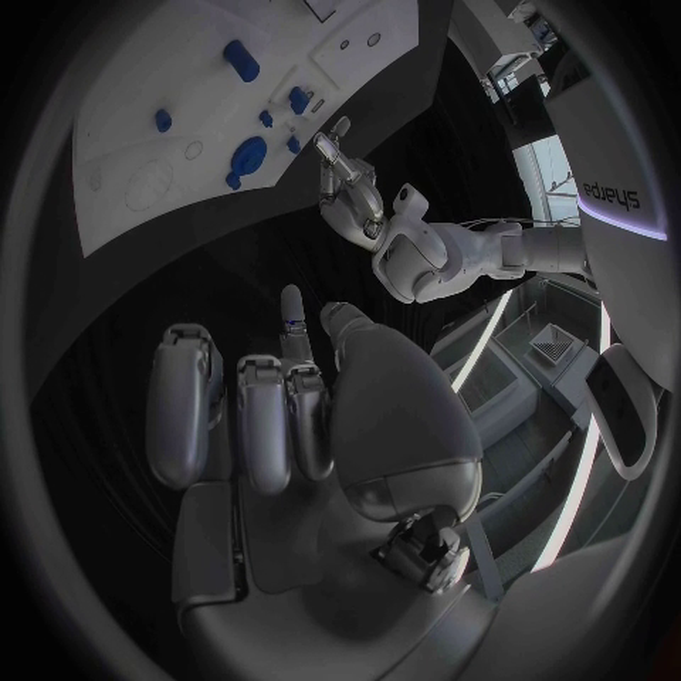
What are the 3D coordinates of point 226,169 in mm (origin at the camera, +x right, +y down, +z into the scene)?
(-166, -208, 219)

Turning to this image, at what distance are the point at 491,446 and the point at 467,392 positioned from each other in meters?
0.637

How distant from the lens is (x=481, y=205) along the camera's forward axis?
3.321 feet

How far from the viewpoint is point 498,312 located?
157.8 cm

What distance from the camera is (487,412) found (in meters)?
1.755

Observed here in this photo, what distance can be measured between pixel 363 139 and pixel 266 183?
0.342 m

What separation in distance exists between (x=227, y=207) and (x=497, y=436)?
2.774m

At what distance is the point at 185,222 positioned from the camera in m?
0.241

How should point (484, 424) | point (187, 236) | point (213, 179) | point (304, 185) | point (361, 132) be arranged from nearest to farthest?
point (213, 179) < point (187, 236) < point (361, 132) < point (304, 185) < point (484, 424)

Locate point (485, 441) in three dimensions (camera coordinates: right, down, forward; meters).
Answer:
(1.807, 0.990, 1.740)

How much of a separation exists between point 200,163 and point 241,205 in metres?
0.193

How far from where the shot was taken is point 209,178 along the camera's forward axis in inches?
8.06

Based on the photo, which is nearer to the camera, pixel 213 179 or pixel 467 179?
pixel 213 179

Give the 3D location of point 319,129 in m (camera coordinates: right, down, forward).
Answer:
(-0.030, -0.333, 0.291)

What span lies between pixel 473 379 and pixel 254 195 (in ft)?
8.920

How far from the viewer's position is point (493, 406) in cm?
173.0

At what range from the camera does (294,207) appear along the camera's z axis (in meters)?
0.624

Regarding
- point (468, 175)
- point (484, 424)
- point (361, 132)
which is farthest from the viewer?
point (484, 424)

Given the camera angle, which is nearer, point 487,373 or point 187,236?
point 187,236

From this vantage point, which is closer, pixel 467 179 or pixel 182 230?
pixel 182 230

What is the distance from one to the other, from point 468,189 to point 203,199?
4.947ft

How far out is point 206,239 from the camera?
0.344 m

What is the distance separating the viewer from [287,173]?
0.378m
